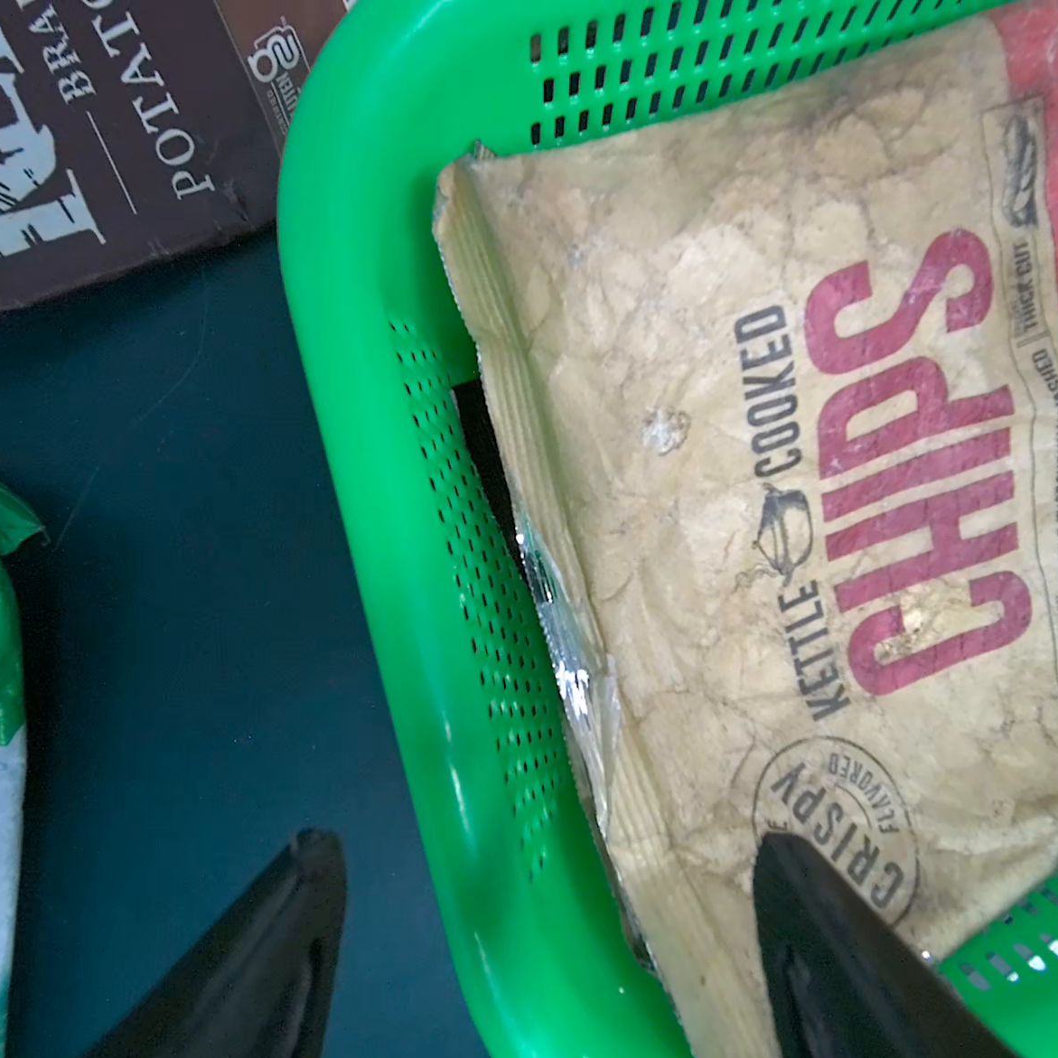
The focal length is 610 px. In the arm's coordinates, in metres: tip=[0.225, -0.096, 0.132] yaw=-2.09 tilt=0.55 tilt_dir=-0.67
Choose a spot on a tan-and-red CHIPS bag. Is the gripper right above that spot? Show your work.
Tan-and-red CHIPS bag: pixel (773, 424)
Going straight down, the gripper lands at: (530, 758)
Gap right in the picture ≈ 0.059 m
Gap up in the picture ≈ 0.078 m
Picture right, in the arm's axes = (cos(yaw), sin(yaw)) = (cos(-2.09), sin(-2.09)) = (-0.496, -0.868)
Picture up, in the arm's axes = (-sin(yaw), cos(yaw)) = (0.868, -0.496)
Move = gap right · picture right + gap up · picture up = 0.059 · (-0.496, -0.868) + 0.078 · (0.868, -0.496) = (0.038, -0.090) m
Goal = tip + move = (0.225, -0.096) + (0.038, -0.090) = (0.263, -0.186) m
Distance to move = √(0.038² + (-0.090)²) = 0.098 m
Lined up (within 0.02 m)? 0.098 ≥ 0.02, so no
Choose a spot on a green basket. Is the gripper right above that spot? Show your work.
Green basket: pixel (370, 467)
Going straight down, the gripper lands at: (530, 758)
Gap right in the picture ≈ -0.034 m
Gap up in the picture ≈ 0.064 m
Picture right, in the arm's axes = (cos(yaw), sin(yaw)) = (cos(-2.09), sin(-2.09)) = (-0.496, -0.868)
Picture up, in the arm's axes = (-sin(yaw), cos(yaw)) = (0.868, -0.496)
Move = gap right · picture right + gap up · picture up = -0.034 · (-0.496, -0.868) + 0.064 · (0.868, -0.496) = (0.072, -0.002) m
Goal = tip + move = (0.225, -0.096) + (0.072, -0.002) = (0.297, -0.098) m
Distance to move = √(0.072² + (-0.002)²) = 0.072 m
Lined up (within 0.02 m)? 0.072 ≥ 0.02, so no
